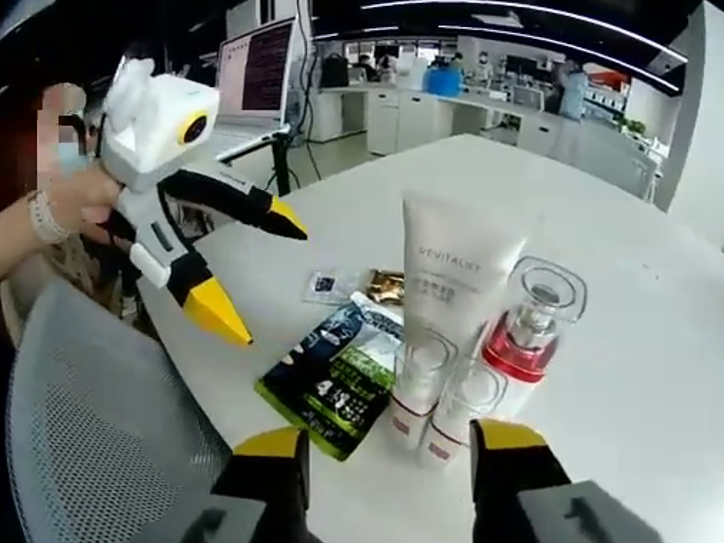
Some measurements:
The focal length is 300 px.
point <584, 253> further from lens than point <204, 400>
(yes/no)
yes

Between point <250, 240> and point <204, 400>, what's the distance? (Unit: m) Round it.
Roughly 0.28 m.

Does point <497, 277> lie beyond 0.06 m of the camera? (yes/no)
yes

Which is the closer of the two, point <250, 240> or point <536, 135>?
That's point <250, 240>.

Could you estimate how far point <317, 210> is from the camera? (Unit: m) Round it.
Point <317, 210> sits about 0.53 m away.

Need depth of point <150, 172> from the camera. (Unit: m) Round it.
About 0.15 m from the camera.

